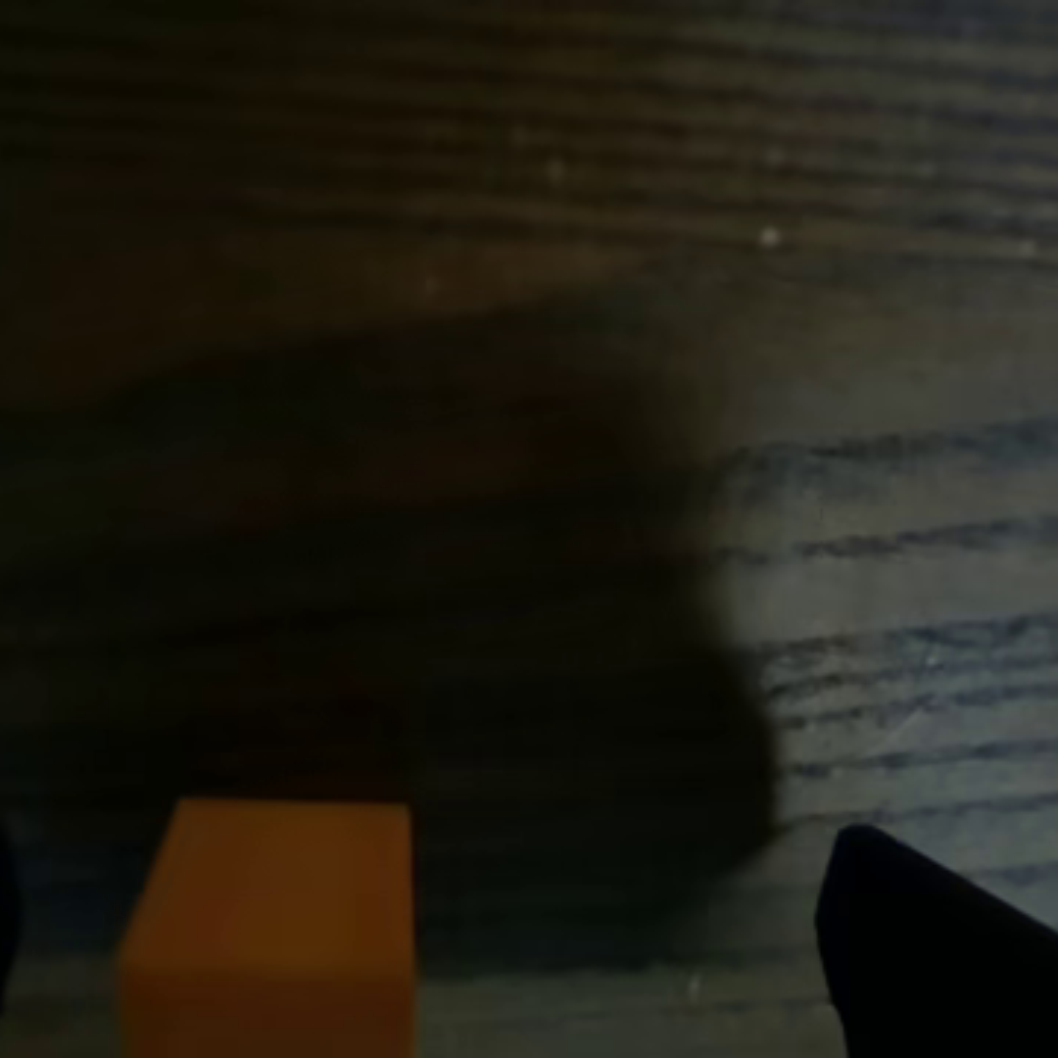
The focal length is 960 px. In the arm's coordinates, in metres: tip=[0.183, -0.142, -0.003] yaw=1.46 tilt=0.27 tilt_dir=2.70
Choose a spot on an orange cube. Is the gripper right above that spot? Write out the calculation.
Orange cube: pixel (271, 927)
Where the gripper would land: (407, 883)
Offset right in the picture ≈ -0.013 m
Offset up in the picture ≈ 0.005 m (measured in the arm's xy plane; from this camera angle, the point appears below the landing spot)
Picture right, in the arm's axes = (cos(yaw), sin(yaw)) = (cos(1.46), sin(1.46)) = (0.111, 0.994)
Picture up, in the arm's axes = (-sin(yaw), cos(yaw)) = (-0.994, 0.111)
Move = offset right * picture right + offset up * picture up = -0.013 * (0.111, 0.994) + 0.005 * (-0.994, 0.111) = (-0.006, -0.012) m
Target = tip + move = (0.183, -0.142) + (-0.006, -0.012) = (0.177, -0.154) m
Distance to move = sqrt((-0.006)^2 + (-0.012)^2) = 0.013 m
Lined up (within 0.02 m)? 0.013 < 0.02, so yes
